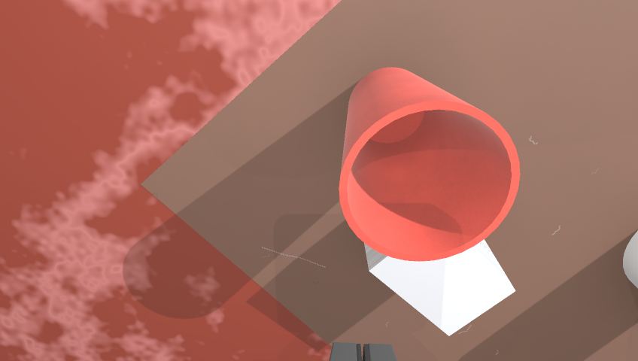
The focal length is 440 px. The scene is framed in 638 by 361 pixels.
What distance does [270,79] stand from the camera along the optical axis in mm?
242

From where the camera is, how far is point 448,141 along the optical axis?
215 millimetres

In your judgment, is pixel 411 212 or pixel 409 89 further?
pixel 411 212

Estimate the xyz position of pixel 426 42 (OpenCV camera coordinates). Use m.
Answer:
(0.058, -0.074, 0.234)

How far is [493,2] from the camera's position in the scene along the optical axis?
0.740 feet

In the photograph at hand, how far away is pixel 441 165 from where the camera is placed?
214 mm

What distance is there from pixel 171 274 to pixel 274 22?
18.2 centimetres

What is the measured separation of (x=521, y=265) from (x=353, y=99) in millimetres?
176

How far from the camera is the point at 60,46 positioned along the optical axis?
9.23 inches

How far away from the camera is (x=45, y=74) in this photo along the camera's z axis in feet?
0.791

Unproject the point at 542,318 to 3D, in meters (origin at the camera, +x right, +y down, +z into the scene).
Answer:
(0.163, 0.101, 0.321)

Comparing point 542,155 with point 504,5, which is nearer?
point 504,5

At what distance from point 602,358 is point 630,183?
0.153m

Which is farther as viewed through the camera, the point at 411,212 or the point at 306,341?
the point at 306,341

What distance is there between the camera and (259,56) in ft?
0.779

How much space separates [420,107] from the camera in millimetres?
147

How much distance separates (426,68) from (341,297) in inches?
6.56
